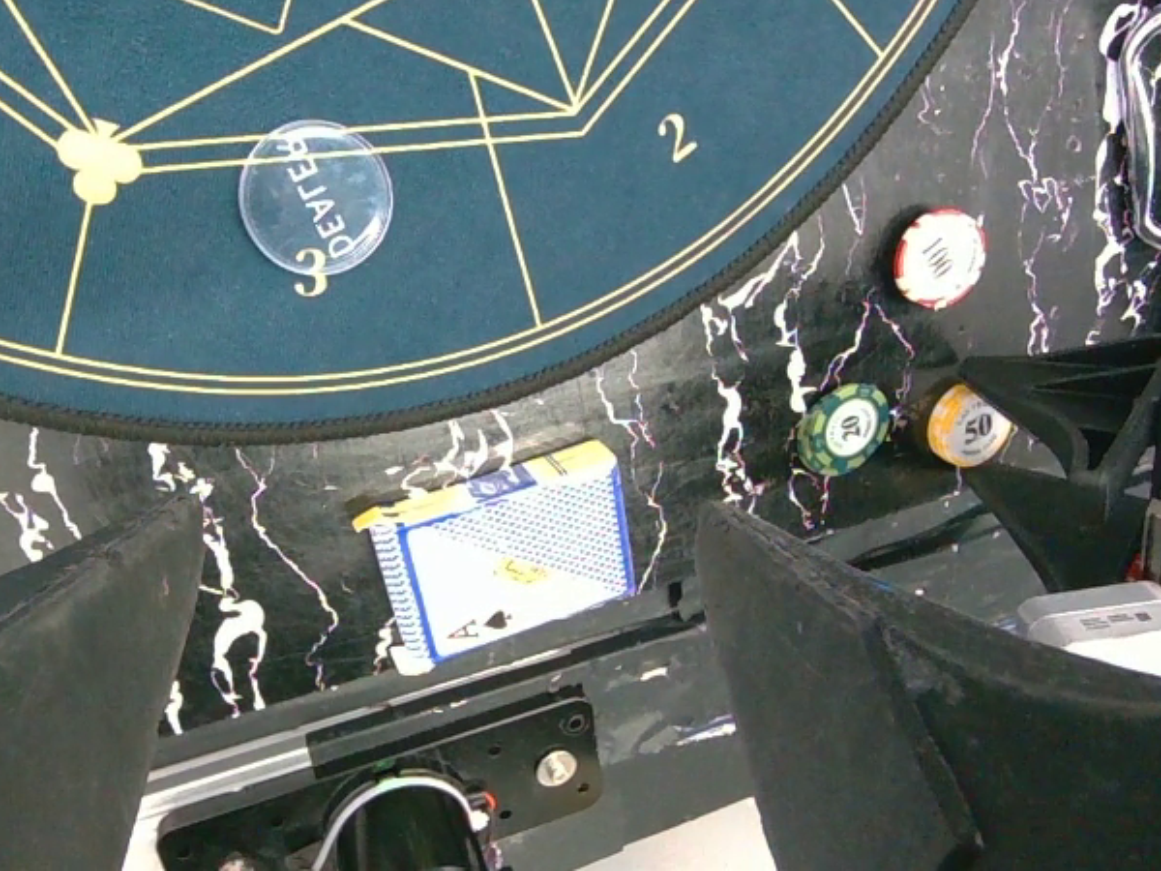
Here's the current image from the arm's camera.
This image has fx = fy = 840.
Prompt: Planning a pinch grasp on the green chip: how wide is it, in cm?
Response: 4.6 centimeters.

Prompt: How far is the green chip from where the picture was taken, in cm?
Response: 36.8 centimeters.

